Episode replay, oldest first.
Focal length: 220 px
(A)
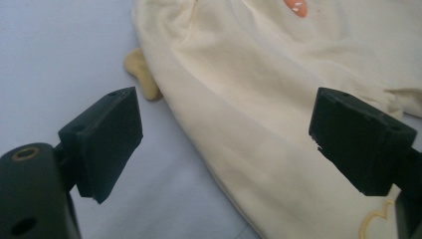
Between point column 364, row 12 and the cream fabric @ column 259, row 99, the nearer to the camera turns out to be the cream fabric @ column 259, row 99.
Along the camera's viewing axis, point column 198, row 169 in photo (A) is 6.3 inches out.
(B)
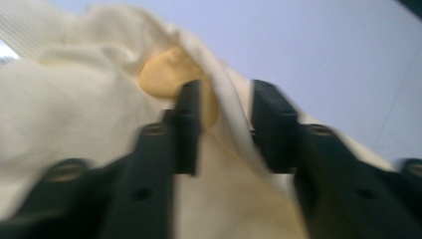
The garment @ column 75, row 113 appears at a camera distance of 4.9 inches.
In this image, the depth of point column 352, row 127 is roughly 7.7 inches.
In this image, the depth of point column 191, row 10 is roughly 7.8 inches.
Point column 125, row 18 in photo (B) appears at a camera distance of 5.9 inches.
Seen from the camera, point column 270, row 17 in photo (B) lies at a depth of 8.9 inches.
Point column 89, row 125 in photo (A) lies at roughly 2.7 inches from the camera.
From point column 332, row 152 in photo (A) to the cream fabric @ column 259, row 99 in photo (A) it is 3.7 inches.
